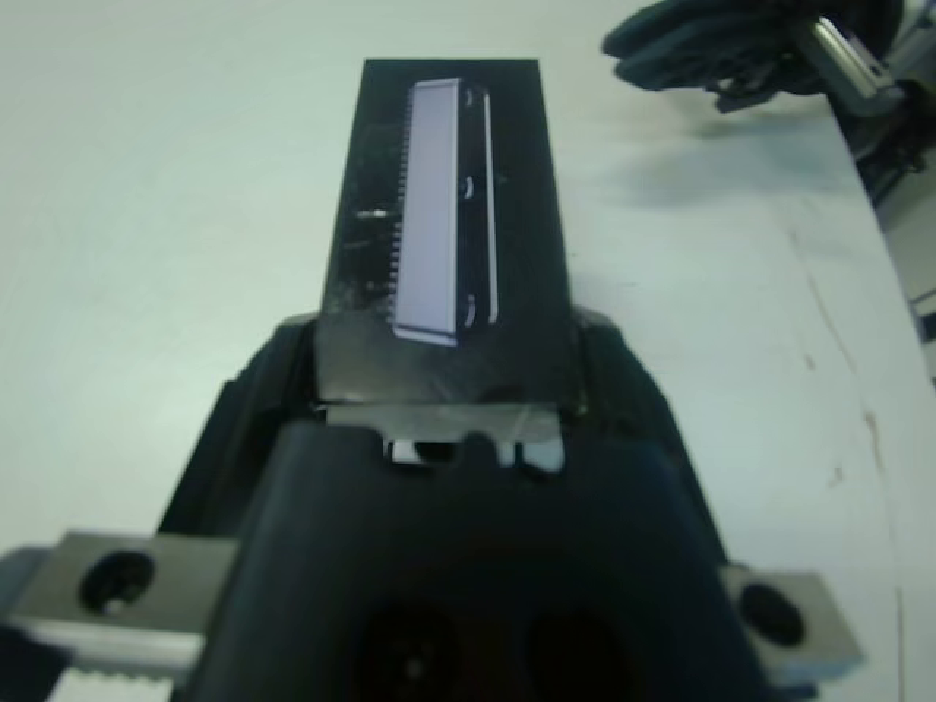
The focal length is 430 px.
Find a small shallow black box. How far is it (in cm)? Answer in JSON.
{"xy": [446, 307], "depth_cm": 9.2}
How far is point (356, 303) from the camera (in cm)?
9.4
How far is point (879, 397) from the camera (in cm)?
19.6
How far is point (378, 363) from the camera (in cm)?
8.7
